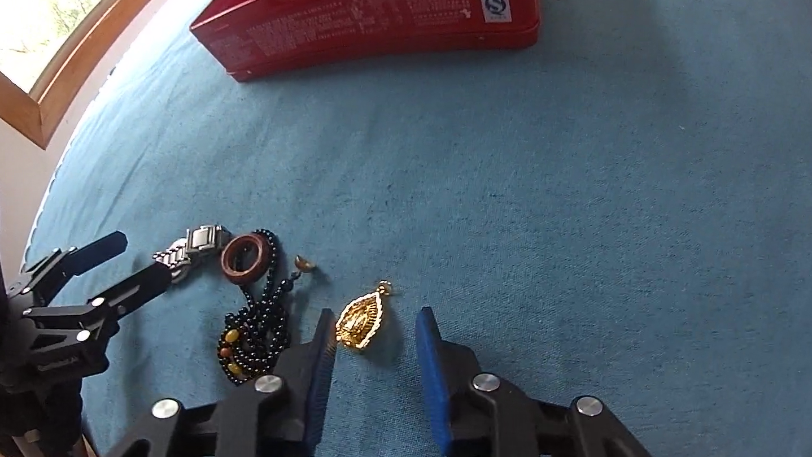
Q1. Which vertical edge of the picture, right or left, is nearest to the blue cloth near (602,204)?
A1. right

Q2. Where would you grab the blue cloth near (602,204), its left or right side, to pull it in toward the middle of the image?
A2. left

